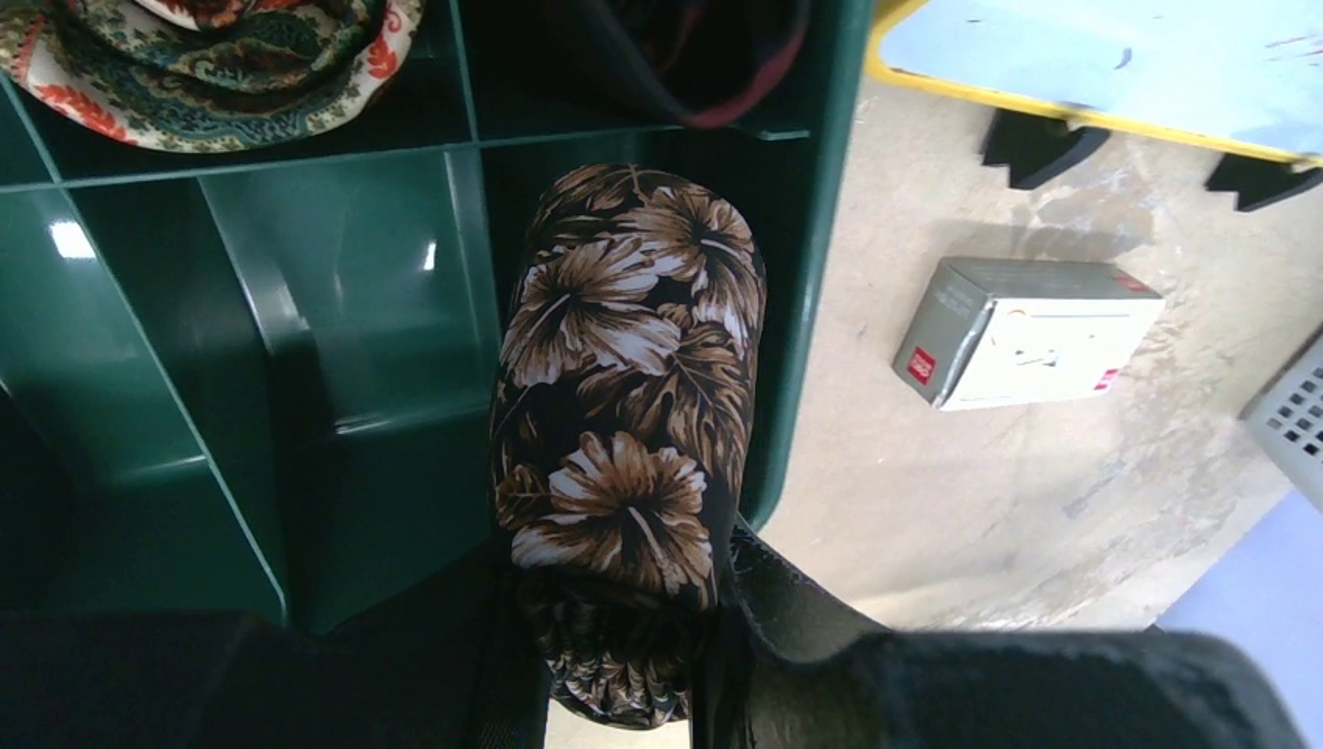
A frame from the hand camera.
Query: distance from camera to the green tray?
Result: 17.7 cm
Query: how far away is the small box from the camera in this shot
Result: 26.3 cm
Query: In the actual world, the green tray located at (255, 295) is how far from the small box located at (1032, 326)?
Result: 26.7 cm
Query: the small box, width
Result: 6.0 cm
